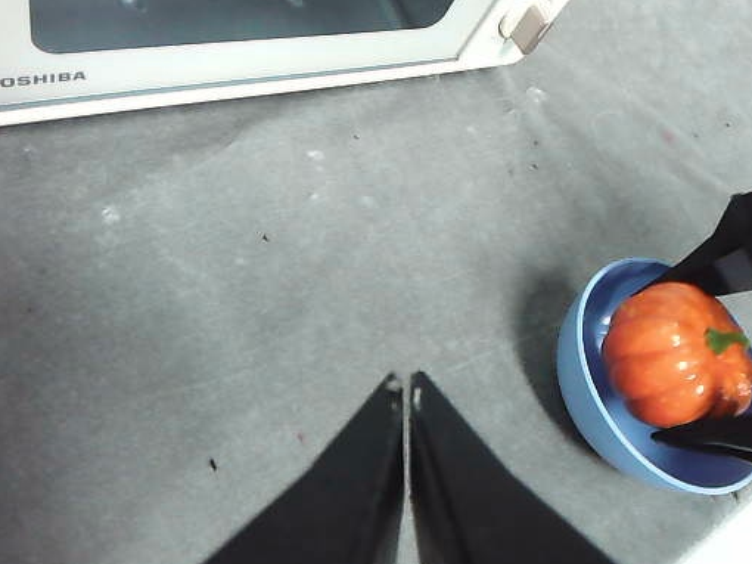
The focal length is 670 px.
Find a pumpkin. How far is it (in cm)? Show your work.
Position in the image: (676, 353)
Opposite edges: (605, 367), (746, 338)
Span in the image = √((746 − 605)² + (367 − 338)²) = 144 px
Actual span ≈ 7.4 cm
Depth = focal length × actual span ÷ span in the image = 670 × 7.4 ÷ 144 = 34.4 cm
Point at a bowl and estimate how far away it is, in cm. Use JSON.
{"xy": [590, 393], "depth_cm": 35.3}
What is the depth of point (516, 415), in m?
0.390
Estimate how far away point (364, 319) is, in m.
0.378
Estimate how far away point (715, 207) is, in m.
0.563
